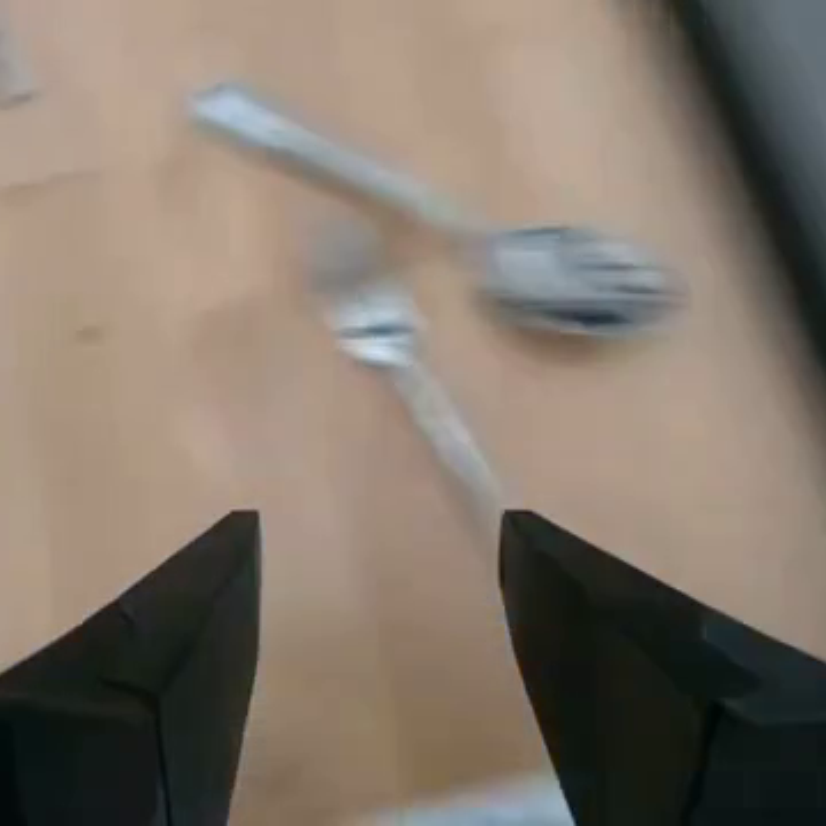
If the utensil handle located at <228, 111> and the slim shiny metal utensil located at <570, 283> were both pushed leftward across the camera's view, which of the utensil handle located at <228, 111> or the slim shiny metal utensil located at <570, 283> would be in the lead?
the utensil handle
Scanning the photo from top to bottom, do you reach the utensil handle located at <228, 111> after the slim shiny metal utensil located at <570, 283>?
no
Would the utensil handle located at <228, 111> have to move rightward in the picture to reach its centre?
yes
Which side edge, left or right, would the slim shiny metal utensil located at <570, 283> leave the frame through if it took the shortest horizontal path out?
right
